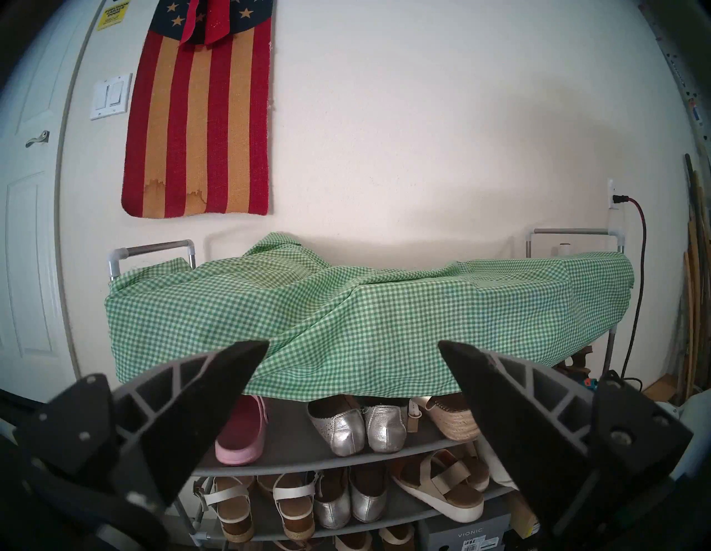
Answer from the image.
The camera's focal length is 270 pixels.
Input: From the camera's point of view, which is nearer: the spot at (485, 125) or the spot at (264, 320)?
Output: The spot at (264, 320)
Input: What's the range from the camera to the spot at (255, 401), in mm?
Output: 488 millimeters
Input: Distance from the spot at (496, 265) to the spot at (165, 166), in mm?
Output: 738 millimeters
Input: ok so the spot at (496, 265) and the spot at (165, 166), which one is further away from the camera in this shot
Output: The spot at (165, 166)
